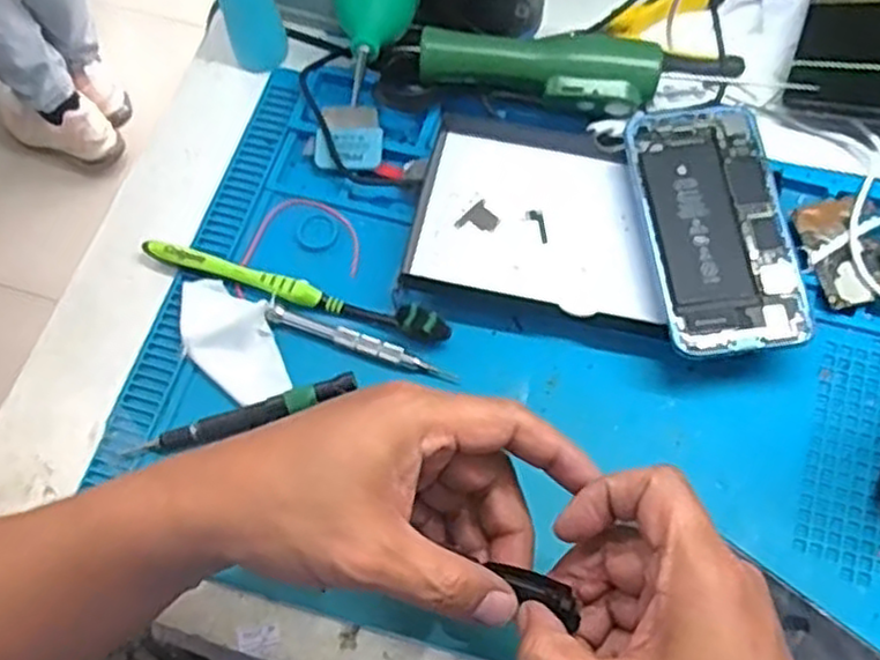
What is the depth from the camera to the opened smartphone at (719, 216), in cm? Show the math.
Edge pixels: (687, 107), (749, 352)
Physical span parallel to the image plane ≈ 13.6 cm
Span in the image = √((749 − 687)² + (352 − 107)²) = 253 px
Focal length ≈ 810 px
Distance from the camera = focal length × physical span ÷ span in the image = 810 × 13.6 ÷ 253 = 43.5 cm
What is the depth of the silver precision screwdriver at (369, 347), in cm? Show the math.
Edge pixels: (265, 309), (453, 378)
Physical span parallel to the image plane ≈ 10.9 cm
Span in the image = √((453 − 265)² + (378 − 309)²) = 200 px
Distance from the camera = focal length × physical span ÷ span in the image = 810 × 10.9 ÷ 200 = 44.1 cm
